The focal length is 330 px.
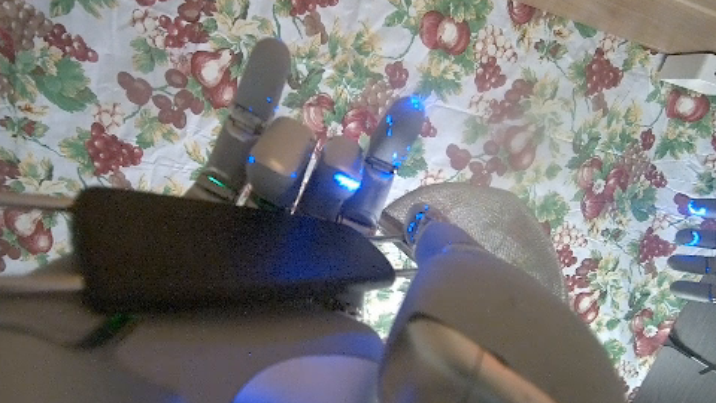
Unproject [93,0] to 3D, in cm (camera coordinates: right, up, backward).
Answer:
(-40.2, 28.0, -47.8)

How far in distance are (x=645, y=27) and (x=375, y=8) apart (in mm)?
461

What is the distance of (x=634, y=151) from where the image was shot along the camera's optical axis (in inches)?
30.31

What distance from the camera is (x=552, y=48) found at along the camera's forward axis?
2.180 ft

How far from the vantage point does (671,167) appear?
0.81m

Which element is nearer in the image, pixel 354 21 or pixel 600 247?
pixel 354 21

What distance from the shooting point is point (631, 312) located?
870mm

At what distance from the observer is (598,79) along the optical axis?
70.6cm

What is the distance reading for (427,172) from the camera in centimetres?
66.4

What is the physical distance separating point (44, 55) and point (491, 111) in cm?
76.2

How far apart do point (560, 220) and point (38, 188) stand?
1.01 metres

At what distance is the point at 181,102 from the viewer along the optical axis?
1.776 ft

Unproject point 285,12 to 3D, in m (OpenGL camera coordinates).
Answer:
(-0.120, 0.282, -0.540)

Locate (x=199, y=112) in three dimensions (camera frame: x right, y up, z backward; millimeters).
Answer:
(-273, 140, -552)

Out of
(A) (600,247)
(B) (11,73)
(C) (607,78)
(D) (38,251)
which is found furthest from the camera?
(A) (600,247)

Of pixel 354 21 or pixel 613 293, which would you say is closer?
pixel 354 21

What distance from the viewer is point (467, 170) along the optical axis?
26.86 inches

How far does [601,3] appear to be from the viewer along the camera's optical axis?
1.861ft

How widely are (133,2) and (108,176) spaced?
0.873 ft

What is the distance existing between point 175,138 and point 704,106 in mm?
1076

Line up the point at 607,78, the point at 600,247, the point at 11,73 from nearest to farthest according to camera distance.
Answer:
the point at 11,73 < the point at 607,78 < the point at 600,247

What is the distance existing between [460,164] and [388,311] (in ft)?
1.05
